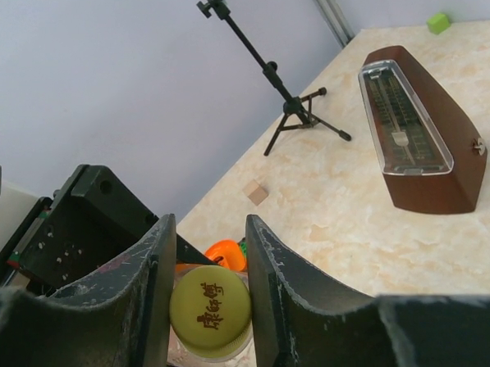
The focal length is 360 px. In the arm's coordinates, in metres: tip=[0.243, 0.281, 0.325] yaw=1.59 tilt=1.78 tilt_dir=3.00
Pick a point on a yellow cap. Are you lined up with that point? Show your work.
Yellow cap: at (211, 301)
Where the gripper would land, going straight down: below the image
Offset right in the image ≈ 0.000 m
Offset up in the image ≈ -0.040 m, ignoring height (the point only appears above the landing spot because of the viewpoint)
Image right, in the arm's axes = (cos(yaw), sin(yaw)) = (cos(1.59), sin(1.59)) = (-0.019, 1.000)
Image up, in the arm's axes = (-sin(yaw), cos(yaw)) = (-1.000, -0.019)
Move = offset right · image right + offset up · image up = 0.000 · (-0.019, 1.000) + (-0.040) · (-1.000, -0.019) = (0.040, 0.001) m
New position = tip + move = (0.243, 0.281) + (0.040, 0.001) = (0.283, 0.282) m
Length of the move = √(0.040² + 0.001²) = 0.040 m
Lined up (within 0.02 m)? 0.040 ≥ 0.02, so no
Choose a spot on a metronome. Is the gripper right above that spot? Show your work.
Metronome: at (428, 142)
Where the gripper would land, going straight down: below the image
Offset right in the image ≈ 0.130 m
Offset up in the image ≈ 0.212 m
Image right, in the arm's axes = (cos(yaw), sin(yaw)) = (cos(1.59), sin(1.59)) = (-0.019, 1.000)
Image up, in the arm's axes = (-sin(yaw), cos(yaw)) = (-1.000, -0.019)
Move = offset right · image right + offset up · image up = 0.130 · (-0.019, 1.000) + 0.212 · (-1.000, -0.019) = (-0.214, 0.126) m
New position = tip + move = (0.243, 0.281) + (-0.214, 0.126) = (0.029, 0.407) m
Length of the move = √((-0.214)² + 0.126²) = 0.248 m
Lined up (within 0.02 m)? 0.248 ≥ 0.02, so no
